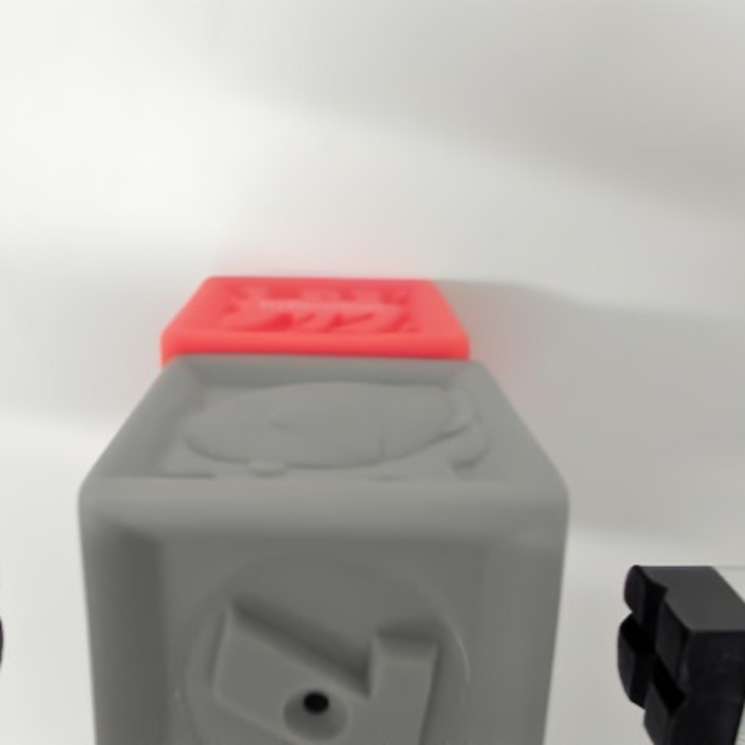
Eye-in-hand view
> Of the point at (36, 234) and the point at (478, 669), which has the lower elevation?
the point at (36, 234)
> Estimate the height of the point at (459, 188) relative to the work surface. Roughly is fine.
approximately 0 millimetres
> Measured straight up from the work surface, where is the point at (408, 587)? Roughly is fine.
approximately 104 millimetres
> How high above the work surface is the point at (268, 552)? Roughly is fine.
approximately 104 millimetres
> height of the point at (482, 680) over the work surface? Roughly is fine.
approximately 104 millimetres
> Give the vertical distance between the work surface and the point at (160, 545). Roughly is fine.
approximately 105 millimetres
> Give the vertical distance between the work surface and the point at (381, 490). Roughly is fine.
approximately 104 millimetres
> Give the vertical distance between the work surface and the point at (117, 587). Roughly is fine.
approximately 105 millimetres
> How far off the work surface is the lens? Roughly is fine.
approximately 187 millimetres
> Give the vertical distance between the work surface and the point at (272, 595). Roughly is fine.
approximately 104 millimetres
